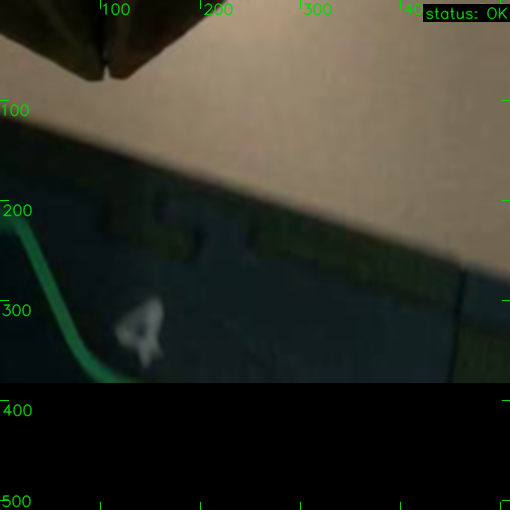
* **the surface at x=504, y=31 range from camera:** 10.8in
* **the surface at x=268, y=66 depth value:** 9.7in
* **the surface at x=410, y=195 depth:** 9.5in
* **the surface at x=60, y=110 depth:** 8.7in
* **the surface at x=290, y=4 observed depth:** 10.1in
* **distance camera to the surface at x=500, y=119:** 10.2in
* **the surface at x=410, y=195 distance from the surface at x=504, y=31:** 3.1in
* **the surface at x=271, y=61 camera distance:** 9.7in
